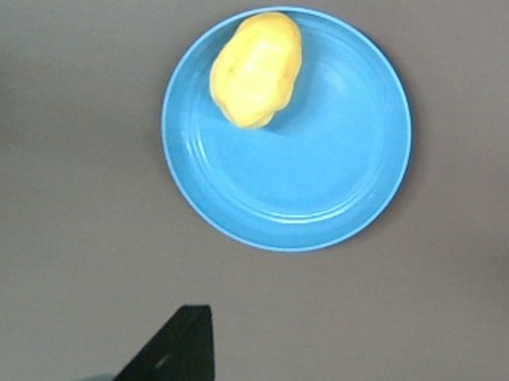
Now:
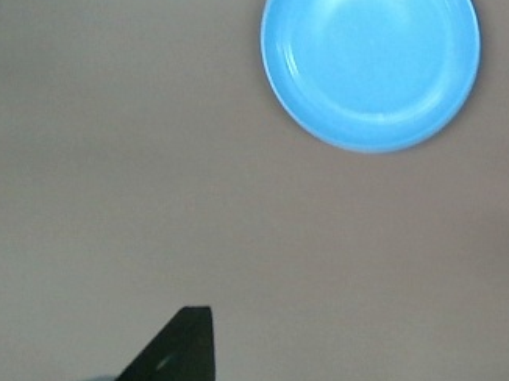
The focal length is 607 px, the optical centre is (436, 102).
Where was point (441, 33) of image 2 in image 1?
[369, 122]
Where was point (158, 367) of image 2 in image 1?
on the gripper
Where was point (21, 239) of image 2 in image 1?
out of view
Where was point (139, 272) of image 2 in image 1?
[0, 358]
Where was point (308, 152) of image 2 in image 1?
[208, 239]
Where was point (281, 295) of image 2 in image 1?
out of view
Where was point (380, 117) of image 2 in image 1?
[292, 209]
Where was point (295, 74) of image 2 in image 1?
[200, 152]
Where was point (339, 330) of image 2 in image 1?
out of view
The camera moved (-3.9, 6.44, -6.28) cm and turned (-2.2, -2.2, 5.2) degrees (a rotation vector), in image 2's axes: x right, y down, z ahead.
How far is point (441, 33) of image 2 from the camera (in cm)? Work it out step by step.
Match in image 1: (369, 122)
Lens distortion: small
Corrected for the turn = (369, 122) rotated by (2.2, 2.2, -5.2) degrees = (394, 104)
Disparity in y = 104 − 33 = 71 px
Pixels from centre = 104 − 102 = 2 px
Depth = (focal length × move down − pixels from centre × move ahead) ÷ disparity = (607 × 6.44 − 2 × (-6.28)) ÷ 71 = (3909.08 − (-12.56)) ÷ 71 = 3921.64 ÷ 71 = 55.2 cm
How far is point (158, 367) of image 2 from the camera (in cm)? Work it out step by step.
Match in image 1: it moves with the camera, so can't triangulate
Estimated depth ≈ 12.0 cm
